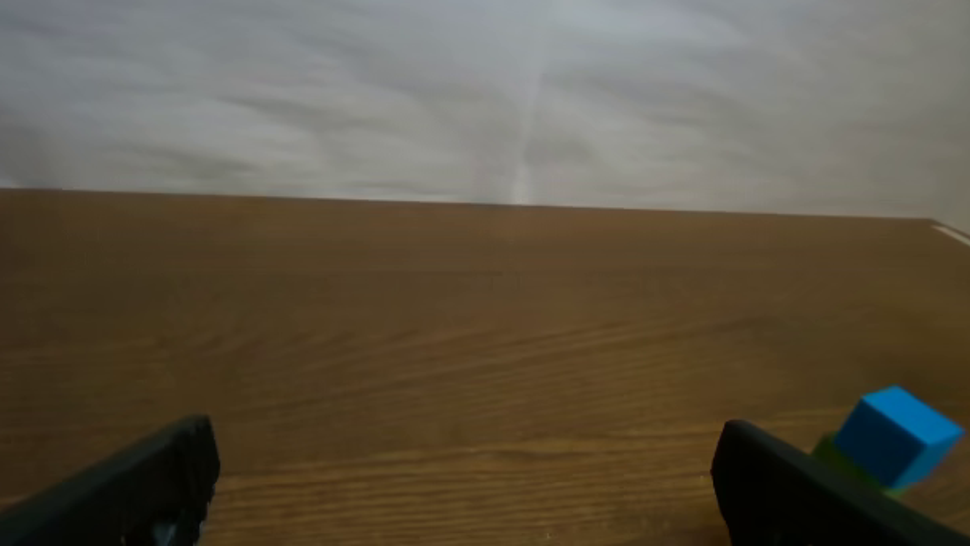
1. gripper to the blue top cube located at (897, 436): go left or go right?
Right.
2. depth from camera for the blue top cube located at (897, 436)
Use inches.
9.0 inches.
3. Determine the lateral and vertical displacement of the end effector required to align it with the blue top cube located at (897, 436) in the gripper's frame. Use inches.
7.4 inches right and 3.9 inches down.
